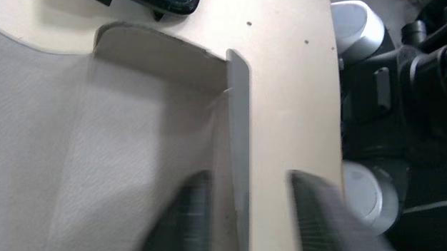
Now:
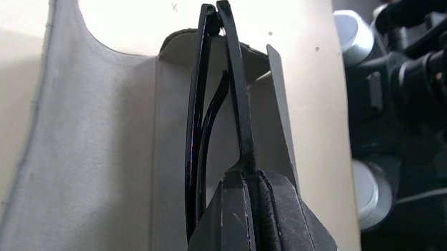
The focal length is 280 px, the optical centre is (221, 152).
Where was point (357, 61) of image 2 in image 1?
[365, 55]
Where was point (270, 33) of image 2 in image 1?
[248, 23]
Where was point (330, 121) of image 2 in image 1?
[318, 126]
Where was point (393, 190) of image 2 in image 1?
[399, 197]
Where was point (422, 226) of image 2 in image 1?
[433, 236]
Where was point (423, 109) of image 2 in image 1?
[436, 109]
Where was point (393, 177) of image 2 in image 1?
[400, 184]
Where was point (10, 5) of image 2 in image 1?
out of view
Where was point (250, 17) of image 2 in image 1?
[224, 5]
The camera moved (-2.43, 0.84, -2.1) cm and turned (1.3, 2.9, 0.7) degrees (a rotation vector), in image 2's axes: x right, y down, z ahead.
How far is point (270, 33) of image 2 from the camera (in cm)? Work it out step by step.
Match in image 1: (248, 23)
Lens distortion: small
Corrected for the turn = (248, 23) rotated by (-1.3, -2.9, -0.7) degrees = (232, 31)
Parallax in x = 232 - 270 = -38 px
Pixels from centre = 232 - 221 = 11 px
Depth = (focal length · move right - pixels from centre · move ahead) / parallax = (280 · (-2.43) - 11 · (-2.1)) / (-38) = (-680.4 - (-23.1)) / (-38) = -657.3 / (-38) = 17.3 cm
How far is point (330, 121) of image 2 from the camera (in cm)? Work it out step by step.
Match in image 1: (318, 126)
Lens distortion: small
Corrected for the turn = (318, 126) rotated by (-1.3, -2.9, -0.7) degrees = (302, 132)
Parallax in x = 302 - 330 = -28 px
Pixels from centre = 302 - 221 = 81 px
Depth = (focal length · move right - pixels from centre · move ahead) / parallax = (280 · (-2.43) - 81 · (-2.1)) / (-28) = (-680.4 - (-170.1)) / (-28) = -510.3 / (-28) = 18.2 cm
